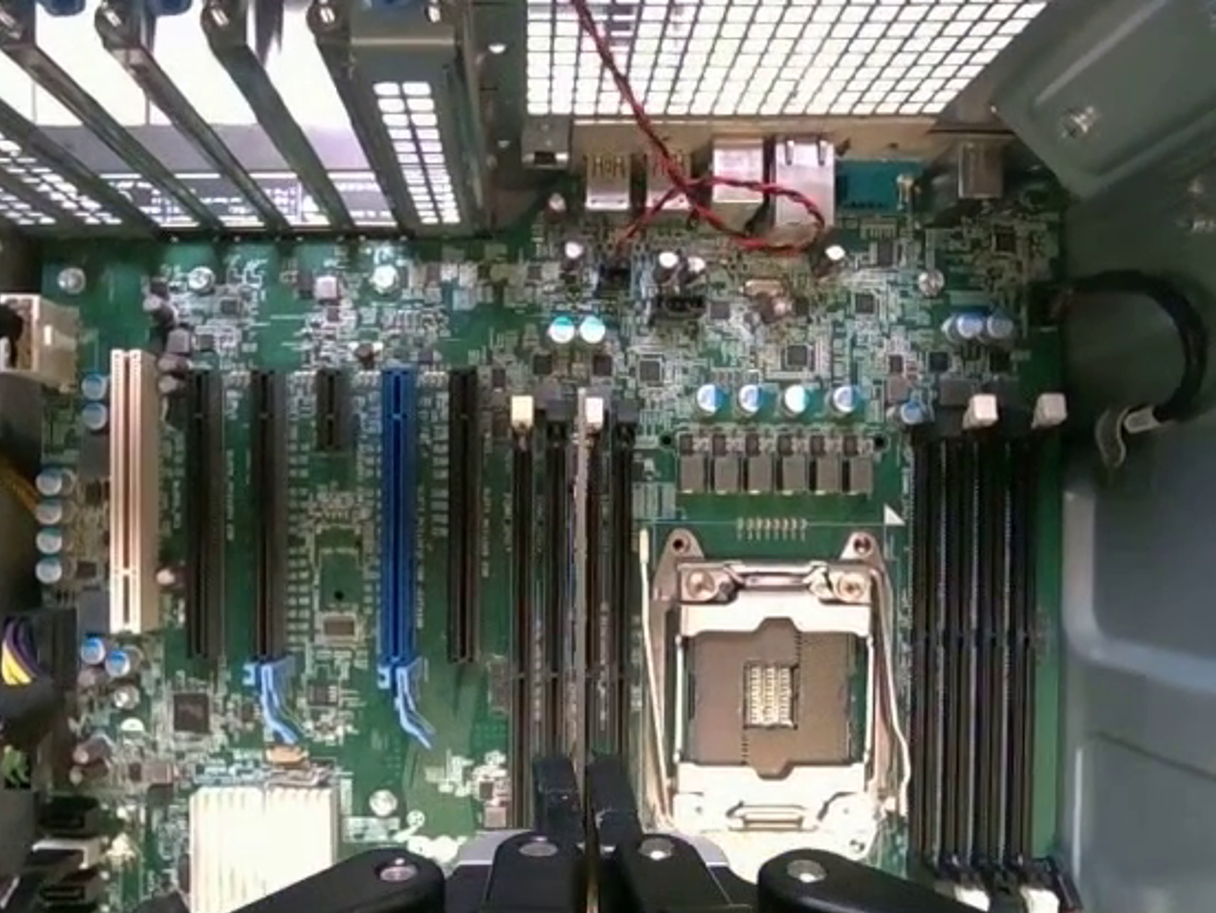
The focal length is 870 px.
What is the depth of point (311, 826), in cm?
26.8
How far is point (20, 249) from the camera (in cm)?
26.9
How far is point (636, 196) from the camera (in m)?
0.261
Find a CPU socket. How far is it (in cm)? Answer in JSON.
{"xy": [770, 685], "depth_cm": 26.7}
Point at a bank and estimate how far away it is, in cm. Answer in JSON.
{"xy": [572, 553], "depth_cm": 26.6}
